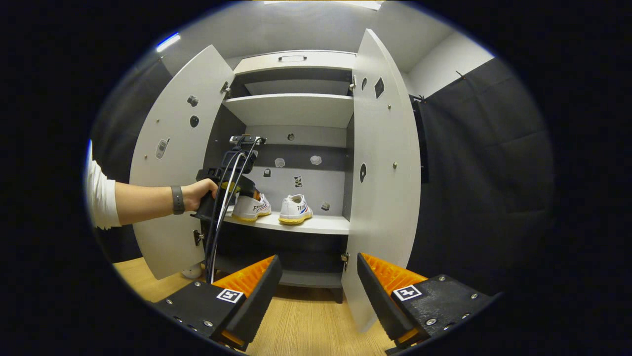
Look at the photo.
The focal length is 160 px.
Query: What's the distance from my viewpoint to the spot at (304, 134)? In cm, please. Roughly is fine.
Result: 68 cm
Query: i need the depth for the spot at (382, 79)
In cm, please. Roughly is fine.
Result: 19 cm
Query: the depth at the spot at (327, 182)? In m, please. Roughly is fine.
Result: 0.66 m
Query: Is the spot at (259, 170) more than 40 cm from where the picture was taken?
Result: yes
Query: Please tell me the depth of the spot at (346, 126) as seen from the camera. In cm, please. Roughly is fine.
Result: 64 cm
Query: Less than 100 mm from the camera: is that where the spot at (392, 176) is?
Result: no
